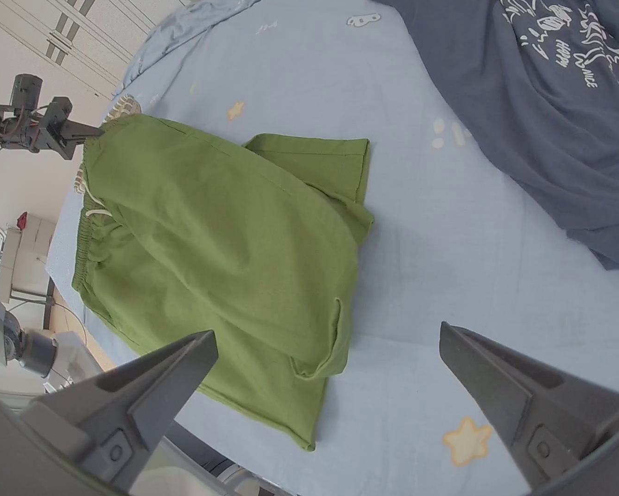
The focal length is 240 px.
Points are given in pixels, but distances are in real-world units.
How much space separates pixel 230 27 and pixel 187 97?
259 millimetres

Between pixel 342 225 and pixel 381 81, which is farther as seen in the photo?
pixel 381 81

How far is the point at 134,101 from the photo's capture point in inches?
16.49

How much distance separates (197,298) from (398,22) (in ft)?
1.398

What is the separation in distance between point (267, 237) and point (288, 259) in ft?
0.098

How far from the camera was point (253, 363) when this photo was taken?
0.201 metres

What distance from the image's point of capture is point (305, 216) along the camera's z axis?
0.597ft

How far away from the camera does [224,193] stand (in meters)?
0.225

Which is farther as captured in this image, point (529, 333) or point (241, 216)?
point (241, 216)

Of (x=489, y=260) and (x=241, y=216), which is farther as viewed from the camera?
(x=241, y=216)

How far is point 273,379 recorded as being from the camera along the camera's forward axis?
0.191 meters

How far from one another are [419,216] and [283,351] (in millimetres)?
143

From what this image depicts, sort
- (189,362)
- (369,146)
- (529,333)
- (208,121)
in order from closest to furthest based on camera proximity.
(189,362) < (529,333) < (369,146) < (208,121)

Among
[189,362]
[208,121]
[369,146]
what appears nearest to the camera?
[189,362]

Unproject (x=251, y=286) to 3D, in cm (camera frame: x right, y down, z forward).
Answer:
(-4.7, 3.2, 19.3)

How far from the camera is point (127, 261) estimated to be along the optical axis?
0.328 meters

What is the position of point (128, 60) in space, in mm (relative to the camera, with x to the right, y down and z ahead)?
(-1375, -1318, 1199)

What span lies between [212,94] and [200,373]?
0.451m

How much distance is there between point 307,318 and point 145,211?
8.21 inches

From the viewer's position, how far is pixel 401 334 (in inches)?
6.35

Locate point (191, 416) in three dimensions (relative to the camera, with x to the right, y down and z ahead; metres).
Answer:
(-0.131, 0.190, 0.228)

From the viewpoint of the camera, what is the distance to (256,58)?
1.102ft

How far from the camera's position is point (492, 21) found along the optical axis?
151 mm
